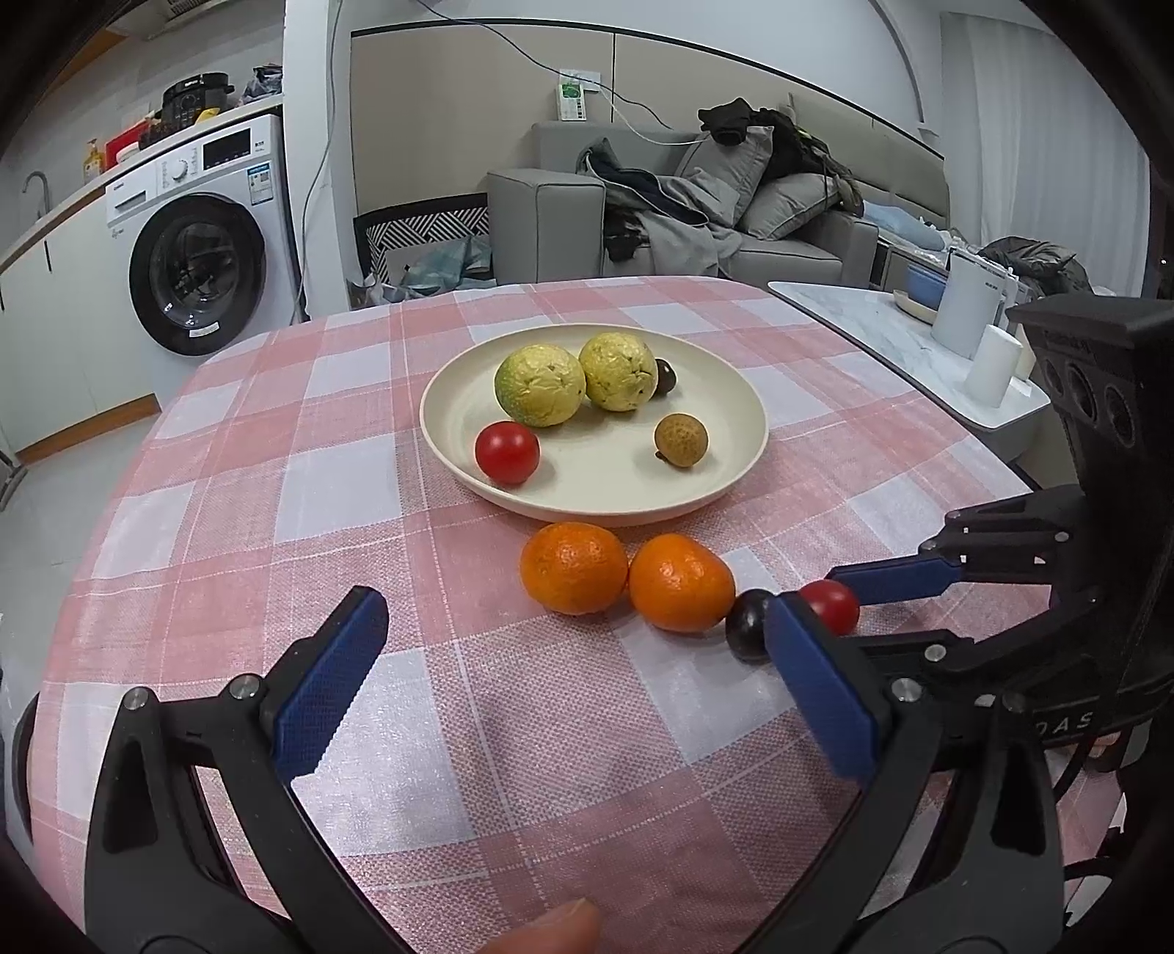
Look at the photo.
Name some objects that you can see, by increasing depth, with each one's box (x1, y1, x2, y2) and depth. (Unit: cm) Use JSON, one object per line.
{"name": "dark purple grape", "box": [725, 589, 774, 663], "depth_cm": 14.5}
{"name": "red cherry tomato", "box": [475, 421, 540, 486], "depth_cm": 20.9}
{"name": "yellow green passion fruit", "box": [494, 344, 586, 428], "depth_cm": 23.0}
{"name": "cream plate", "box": [420, 324, 768, 526], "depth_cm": 23.7}
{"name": "yellow green passion fruit", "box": [579, 332, 657, 412], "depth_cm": 24.5}
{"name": "gray sofa", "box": [486, 122, 878, 288], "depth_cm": 97.8}
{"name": "gray pillow", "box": [676, 127, 773, 222], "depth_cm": 122.7}
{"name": "gray pillow", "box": [739, 173, 841, 240], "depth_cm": 132.0}

